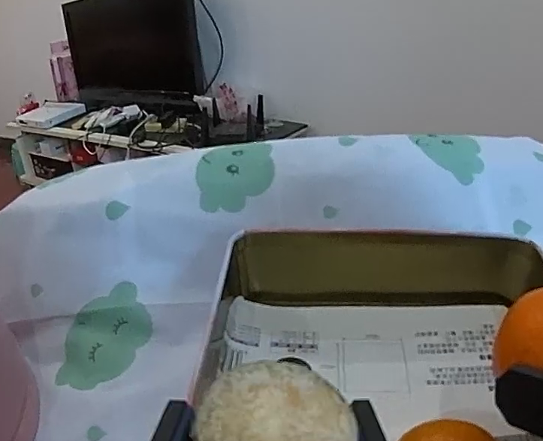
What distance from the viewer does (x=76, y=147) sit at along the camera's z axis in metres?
1.86

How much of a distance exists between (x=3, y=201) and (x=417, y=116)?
221.8 cm

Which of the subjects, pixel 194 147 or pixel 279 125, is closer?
pixel 194 147

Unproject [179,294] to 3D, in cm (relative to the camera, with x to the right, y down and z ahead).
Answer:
(-4.9, 3.8, 23.5)

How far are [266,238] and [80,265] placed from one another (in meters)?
0.10

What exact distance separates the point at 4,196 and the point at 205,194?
104.24 inches

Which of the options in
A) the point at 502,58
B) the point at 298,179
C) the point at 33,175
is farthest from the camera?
the point at 33,175

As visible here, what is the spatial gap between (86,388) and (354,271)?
5.57 inches

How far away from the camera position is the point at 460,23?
113.7cm

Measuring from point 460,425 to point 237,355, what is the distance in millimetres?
105

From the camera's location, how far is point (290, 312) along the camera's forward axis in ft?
0.75

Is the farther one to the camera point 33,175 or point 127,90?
point 33,175

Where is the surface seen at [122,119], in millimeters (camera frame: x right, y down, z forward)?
(-563, -399, 1675)

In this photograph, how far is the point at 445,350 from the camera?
0.665 ft

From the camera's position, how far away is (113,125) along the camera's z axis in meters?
1.67

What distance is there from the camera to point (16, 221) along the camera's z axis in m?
0.24

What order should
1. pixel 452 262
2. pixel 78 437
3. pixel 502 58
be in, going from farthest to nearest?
pixel 502 58
pixel 452 262
pixel 78 437

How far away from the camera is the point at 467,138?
282mm

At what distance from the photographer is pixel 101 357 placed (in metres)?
0.21

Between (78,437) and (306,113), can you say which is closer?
(78,437)

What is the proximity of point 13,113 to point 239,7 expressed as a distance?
2.06 m

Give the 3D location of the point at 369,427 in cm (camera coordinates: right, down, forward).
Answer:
(2.3, 4.7, 9.6)

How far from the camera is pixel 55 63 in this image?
205.2 cm
